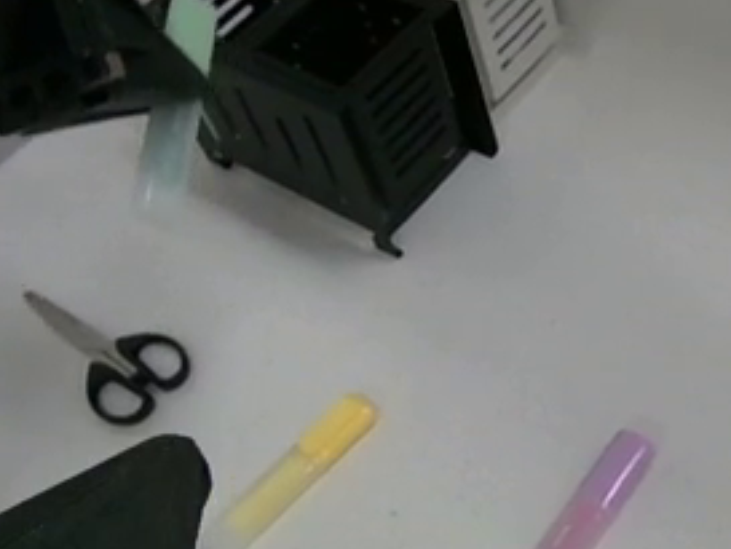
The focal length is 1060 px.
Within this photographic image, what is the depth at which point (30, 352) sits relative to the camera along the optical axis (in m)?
0.729

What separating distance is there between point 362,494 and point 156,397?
157 millimetres

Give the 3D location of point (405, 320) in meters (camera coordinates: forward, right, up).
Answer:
(0.654, 0.026, -0.028)

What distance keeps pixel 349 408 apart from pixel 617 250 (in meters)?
0.189

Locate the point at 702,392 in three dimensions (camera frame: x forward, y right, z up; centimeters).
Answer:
(56.2, 18.6, -6.5)

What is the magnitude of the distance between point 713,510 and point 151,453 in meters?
0.442

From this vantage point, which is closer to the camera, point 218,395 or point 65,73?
point 65,73

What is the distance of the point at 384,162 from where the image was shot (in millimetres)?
646

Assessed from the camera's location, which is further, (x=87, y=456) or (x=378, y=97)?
(x=87, y=456)

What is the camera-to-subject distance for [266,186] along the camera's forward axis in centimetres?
76.4

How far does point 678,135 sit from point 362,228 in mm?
218

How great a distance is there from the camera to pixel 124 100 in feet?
1.506

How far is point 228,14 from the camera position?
2.429 ft

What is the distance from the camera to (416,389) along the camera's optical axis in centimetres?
62.0

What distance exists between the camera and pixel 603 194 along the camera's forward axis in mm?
669

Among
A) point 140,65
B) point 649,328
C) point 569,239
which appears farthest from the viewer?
point 569,239

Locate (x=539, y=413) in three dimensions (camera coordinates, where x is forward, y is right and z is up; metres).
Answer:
(0.585, 0.098, -0.078)

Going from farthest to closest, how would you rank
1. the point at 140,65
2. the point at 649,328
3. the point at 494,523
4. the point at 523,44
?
the point at 523,44, the point at 649,328, the point at 494,523, the point at 140,65

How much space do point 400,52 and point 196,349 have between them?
22.6 centimetres

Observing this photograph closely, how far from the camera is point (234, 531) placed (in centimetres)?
59.4

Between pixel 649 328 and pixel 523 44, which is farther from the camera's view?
pixel 523 44

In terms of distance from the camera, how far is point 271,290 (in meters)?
0.700

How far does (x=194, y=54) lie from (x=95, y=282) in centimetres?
26.7
